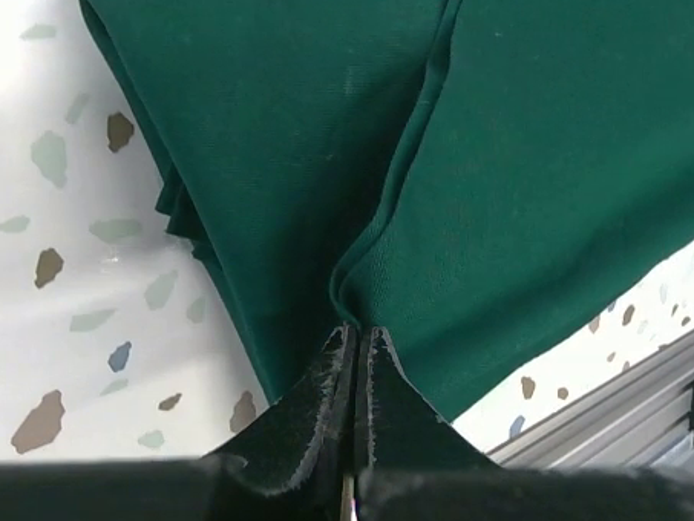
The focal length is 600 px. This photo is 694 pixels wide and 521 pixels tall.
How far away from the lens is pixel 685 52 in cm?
23.5

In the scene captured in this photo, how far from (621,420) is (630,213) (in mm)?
259

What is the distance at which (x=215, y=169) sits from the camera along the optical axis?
0.179 m

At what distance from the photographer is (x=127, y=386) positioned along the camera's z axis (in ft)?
0.728

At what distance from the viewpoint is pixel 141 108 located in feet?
0.623

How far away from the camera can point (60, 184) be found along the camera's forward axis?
0.192 meters

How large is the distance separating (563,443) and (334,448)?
361mm

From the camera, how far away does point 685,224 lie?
245 millimetres

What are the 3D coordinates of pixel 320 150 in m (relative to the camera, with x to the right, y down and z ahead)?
(-0.008, -0.035, 0.189)

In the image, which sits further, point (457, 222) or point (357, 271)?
point (457, 222)

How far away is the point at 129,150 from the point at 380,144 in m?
0.082

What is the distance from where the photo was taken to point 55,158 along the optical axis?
0.189m

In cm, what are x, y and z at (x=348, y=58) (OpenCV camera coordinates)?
(0.1, -6.6, 19.4)

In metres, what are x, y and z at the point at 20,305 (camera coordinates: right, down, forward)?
(-0.102, 0.014, 0.196)

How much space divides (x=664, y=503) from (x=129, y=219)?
198 mm

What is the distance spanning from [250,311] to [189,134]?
0.180 ft

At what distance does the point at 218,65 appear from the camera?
179mm

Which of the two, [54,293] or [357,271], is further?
[54,293]

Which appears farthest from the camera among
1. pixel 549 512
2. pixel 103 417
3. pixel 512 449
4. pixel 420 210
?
pixel 512 449

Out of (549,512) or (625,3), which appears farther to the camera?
(625,3)

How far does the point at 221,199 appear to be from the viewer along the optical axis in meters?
0.179

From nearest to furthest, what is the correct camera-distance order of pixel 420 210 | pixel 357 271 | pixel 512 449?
pixel 357 271 < pixel 420 210 < pixel 512 449

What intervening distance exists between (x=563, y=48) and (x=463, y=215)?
0.281 ft
